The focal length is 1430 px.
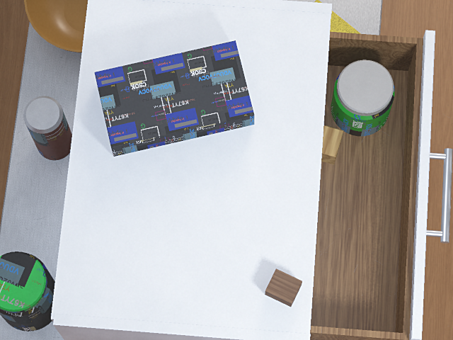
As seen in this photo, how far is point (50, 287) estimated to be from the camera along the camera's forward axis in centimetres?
187.1

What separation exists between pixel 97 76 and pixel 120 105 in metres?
0.047

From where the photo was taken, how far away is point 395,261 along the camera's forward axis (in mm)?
1829

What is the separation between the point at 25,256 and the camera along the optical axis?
1.857 metres

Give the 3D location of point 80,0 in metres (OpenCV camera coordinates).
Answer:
(-0.214, -0.248, 2.099)

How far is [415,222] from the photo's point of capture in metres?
1.737

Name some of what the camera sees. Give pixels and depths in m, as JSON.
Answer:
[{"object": "can", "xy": [48, 127], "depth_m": 1.909}, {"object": "box", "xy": [175, 98], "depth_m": 1.708}]

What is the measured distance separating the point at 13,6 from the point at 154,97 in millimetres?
1390

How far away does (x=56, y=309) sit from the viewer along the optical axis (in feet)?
5.500

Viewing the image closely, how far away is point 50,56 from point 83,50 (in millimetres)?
324

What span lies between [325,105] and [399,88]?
0.100 meters

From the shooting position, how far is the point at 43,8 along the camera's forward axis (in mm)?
2080

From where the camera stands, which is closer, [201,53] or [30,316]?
[201,53]

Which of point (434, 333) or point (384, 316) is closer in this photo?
point (384, 316)

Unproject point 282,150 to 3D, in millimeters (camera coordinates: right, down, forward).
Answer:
(67, -23, 1727)

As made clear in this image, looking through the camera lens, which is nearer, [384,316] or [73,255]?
[73,255]

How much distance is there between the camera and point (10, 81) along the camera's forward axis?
297.8cm

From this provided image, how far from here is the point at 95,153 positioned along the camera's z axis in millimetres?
1729
